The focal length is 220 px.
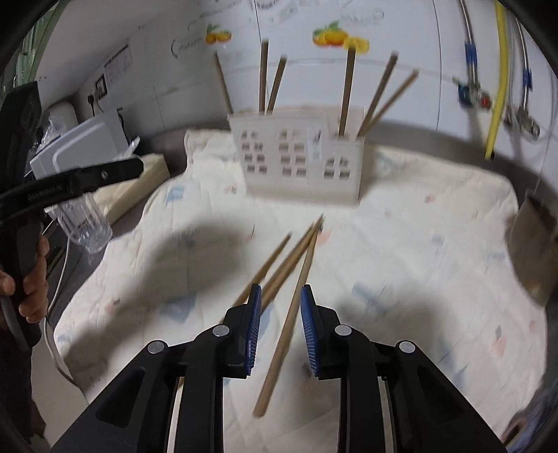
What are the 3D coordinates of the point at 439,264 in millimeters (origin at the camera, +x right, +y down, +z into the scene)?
(202, 34, 212)

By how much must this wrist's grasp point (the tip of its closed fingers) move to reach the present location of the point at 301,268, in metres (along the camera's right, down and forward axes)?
(0.025, -0.001, 0.111)

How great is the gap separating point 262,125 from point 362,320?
26.6 cm

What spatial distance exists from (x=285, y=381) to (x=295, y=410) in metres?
0.029

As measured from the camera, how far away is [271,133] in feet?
0.883

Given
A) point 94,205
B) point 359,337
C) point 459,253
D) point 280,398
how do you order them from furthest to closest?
point 94,205
point 459,253
point 280,398
point 359,337

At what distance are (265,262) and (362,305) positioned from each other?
0.122 meters

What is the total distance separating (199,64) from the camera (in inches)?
13.48

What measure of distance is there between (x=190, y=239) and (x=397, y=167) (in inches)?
14.50

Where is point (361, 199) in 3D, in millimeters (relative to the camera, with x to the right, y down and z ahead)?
(136, -62, 327)

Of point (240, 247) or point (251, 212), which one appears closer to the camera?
point (240, 247)

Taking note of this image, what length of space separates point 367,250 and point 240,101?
0.387 meters

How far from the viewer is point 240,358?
6.8 cm

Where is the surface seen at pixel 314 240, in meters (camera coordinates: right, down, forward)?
(0.046, 0.004, 0.266)

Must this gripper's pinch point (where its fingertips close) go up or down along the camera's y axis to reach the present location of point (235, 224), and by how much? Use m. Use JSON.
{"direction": "up", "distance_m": 0.055}

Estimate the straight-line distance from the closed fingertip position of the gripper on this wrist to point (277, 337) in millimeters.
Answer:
77

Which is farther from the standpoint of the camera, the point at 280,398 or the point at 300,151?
the point at 300,151

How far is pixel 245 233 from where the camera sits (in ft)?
0.973

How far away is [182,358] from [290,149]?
0.902 ft

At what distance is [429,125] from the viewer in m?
0.283

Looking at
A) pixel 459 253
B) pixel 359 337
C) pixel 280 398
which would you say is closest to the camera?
pixel 359 337

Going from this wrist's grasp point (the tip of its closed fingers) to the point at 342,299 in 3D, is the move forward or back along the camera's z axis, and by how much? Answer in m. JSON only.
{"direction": "forward", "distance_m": 0.074}

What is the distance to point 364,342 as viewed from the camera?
6.9 cm

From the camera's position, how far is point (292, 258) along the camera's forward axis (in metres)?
0.247

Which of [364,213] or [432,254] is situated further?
[364,213]

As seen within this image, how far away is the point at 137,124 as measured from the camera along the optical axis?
512 millimetres

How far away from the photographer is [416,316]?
17.3cm
